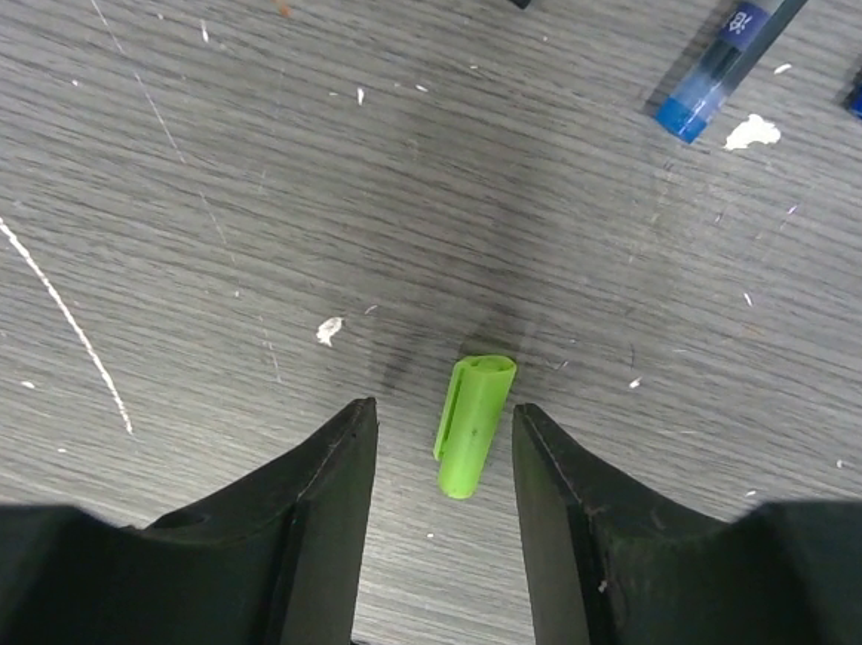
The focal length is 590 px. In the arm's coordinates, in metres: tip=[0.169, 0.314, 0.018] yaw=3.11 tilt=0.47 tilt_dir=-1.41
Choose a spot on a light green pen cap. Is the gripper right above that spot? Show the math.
Light green pen cap: pixel (481, 381)
Spot straight below the gripper: (444, 411)
Error right in the image ≈ 0.010 m
Error up in the image ≈ 0.011 m
Image right, in the arm's axes = (cos(yaw), sin(yaw)) = (cos(3.11), sin(3.11)) = (-1.000, 0.032)
Image up, in the arm's axes = (-sin(yaw), cos(yaw)) = (-0.032, -1.000)
Move = error right × image right + error up × image up = 0.010 × (-1.000, 0.032) + 0.011 × (-0.032, -1.000) = (-0.010, -0.011) m
New position = tip + move = (0.169, 0.314) + (-0.010, -0.011) = (0.159, 0.303) m
Distance to move = √((-0.010)² + (-0.011)²) = 0.015 m
Lined up (within 0.02 m)? 0.015 < 0.02, so yes
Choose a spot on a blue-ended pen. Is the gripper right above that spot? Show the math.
Blue-ended pen: pixel (754, 20)
Spot straight below the gripper: (444, 411)
Error right in the image ≈ 0.058 m
Error up in the image ≈ 0.088 m
Image right, in the arm's axes = (cos(yaw), sin(yaw)) = (cos(3.11), sin(3.11)) = (-1.000, 0.032)
Image up, in the arm's axes = (-sin(yaw), cos(yaw)) = (-0.032, -1.000)
Move = error right × image right + error up × image up = 0.058 × (-1.000, 0.032) + 0.088 × (-0.032, -1.000) = (-0.061, -0.086) m
New position = tip + move = (0.169, 0.314) + (-0.061, -0.086) = (0.108, 0.228) m
Distance to move = √((-0.061)² + (-0.086)²) = 0.105 m
Lined up (within 0.02 m)? 0.105 ≥ 0.02, so no
